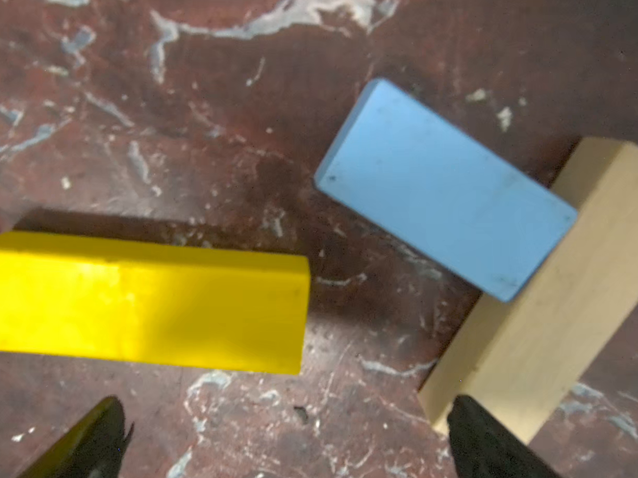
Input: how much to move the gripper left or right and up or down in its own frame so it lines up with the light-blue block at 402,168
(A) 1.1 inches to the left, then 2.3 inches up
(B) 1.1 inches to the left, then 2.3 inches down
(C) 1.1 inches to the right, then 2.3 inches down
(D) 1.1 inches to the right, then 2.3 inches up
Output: (D) 1.1 inches to the right, then 2.3 inches up
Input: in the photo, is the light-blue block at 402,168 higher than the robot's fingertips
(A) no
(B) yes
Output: (B) yes
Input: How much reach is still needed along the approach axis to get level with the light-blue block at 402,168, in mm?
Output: 19 millimeters.
